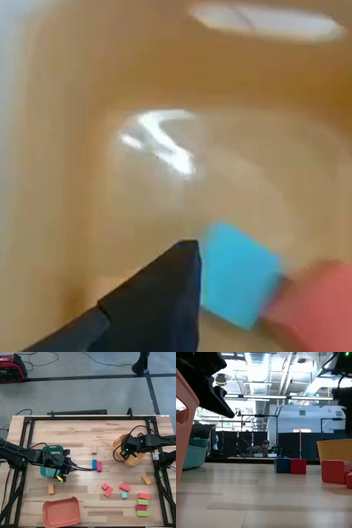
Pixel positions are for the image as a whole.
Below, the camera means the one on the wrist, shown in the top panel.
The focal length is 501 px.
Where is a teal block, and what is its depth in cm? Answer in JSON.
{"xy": [236, 272], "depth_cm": 17.9}
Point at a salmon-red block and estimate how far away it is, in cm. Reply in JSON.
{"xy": [331, 320], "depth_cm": 15.7}
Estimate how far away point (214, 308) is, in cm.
17.6
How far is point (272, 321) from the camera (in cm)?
17.0
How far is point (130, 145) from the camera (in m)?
0.208
